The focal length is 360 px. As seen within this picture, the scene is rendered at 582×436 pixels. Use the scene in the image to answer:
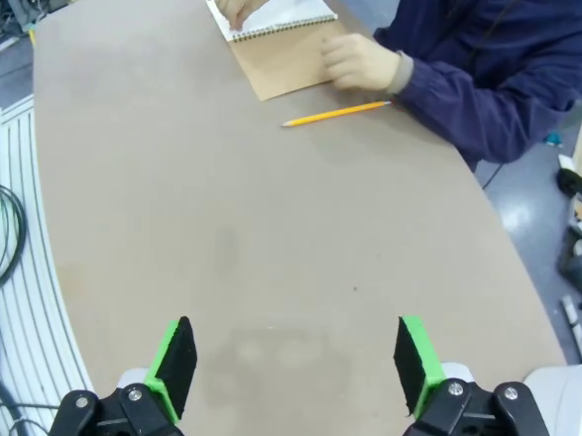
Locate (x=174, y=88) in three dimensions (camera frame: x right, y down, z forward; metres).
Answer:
(-0.176, -0.196, 0.504)

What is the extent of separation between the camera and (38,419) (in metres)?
0.430

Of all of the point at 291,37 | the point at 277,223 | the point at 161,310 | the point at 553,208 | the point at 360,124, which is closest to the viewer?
the point at 161,310

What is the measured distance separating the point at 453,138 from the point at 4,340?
83.0cm

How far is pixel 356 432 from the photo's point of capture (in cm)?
36.1

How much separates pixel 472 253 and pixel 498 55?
13.01 inches

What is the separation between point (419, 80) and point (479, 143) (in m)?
0.135

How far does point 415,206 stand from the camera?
469 millimetres

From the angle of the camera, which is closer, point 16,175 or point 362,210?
point 362,210

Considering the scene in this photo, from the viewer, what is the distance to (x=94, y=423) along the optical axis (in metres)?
0.077

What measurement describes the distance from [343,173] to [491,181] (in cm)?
137.7

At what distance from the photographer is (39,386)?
45.1 cm

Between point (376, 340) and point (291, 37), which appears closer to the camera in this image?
point (376, 340)

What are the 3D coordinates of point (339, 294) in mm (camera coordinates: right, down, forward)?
(57, 91, 418)

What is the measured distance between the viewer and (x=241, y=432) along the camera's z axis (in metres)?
0.352

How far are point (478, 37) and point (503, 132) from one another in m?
0.176

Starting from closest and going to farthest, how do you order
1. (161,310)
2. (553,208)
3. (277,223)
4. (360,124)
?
(161,310) < (277,223) < (360,124) < (553,208)

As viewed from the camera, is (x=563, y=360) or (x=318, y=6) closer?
(x=563, y=360)

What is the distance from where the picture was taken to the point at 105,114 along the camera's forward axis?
1.574 feet

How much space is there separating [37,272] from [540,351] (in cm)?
82.3

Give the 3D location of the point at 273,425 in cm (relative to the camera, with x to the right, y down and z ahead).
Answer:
(-2.1, 23.3, 35.8)

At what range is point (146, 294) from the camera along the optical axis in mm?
397

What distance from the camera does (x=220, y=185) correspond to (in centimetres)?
45.4
